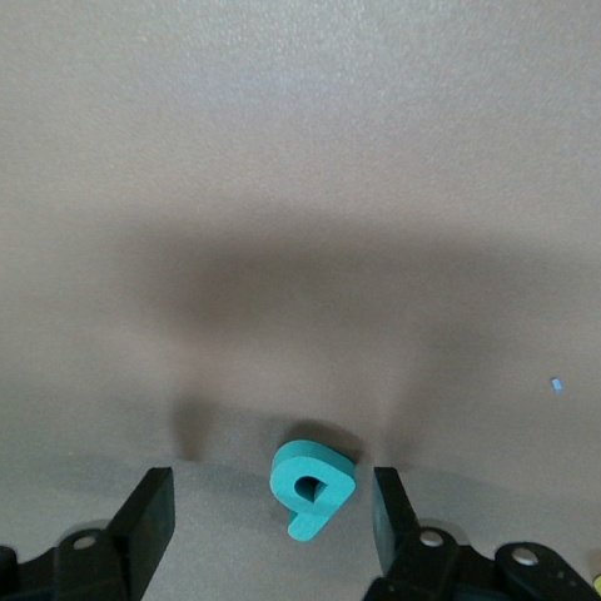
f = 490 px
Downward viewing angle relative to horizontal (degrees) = 71
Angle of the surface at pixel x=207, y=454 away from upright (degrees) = 90
